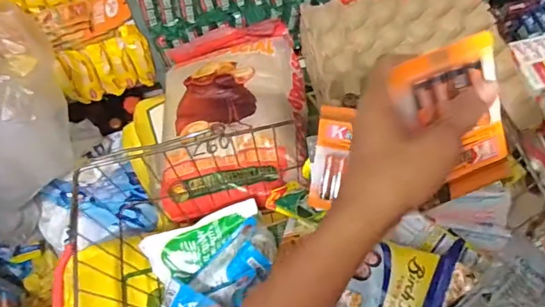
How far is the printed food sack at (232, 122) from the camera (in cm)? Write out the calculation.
Opposite edges: (223, 28), (223, 208)
True size ≈ 29.5 cm
Size in the image = 208 - 28 = 180 px
Focal length ≈ 470 px
Depth = focal length * true size / size in the image = 470 * 29.5 / 180 = 77.0 cm
